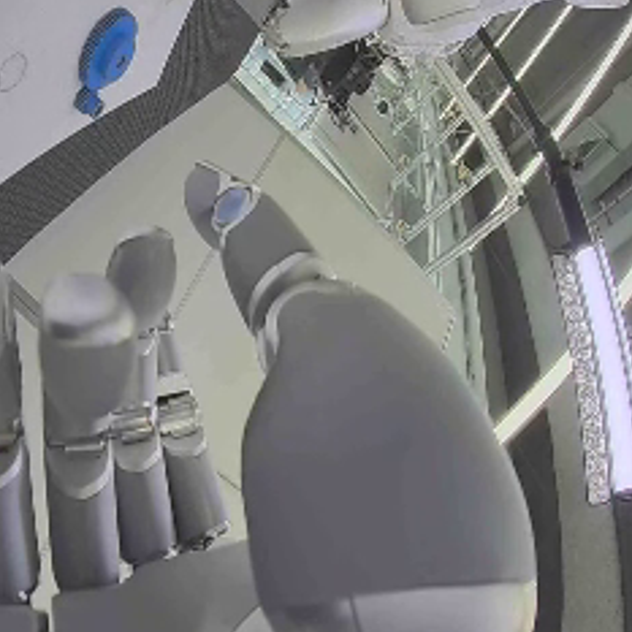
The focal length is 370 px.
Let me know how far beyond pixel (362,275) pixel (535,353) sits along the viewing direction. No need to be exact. 95 centimeters
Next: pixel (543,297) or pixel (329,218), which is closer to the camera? pixel (329,218)
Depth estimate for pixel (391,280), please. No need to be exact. 136 centimeters
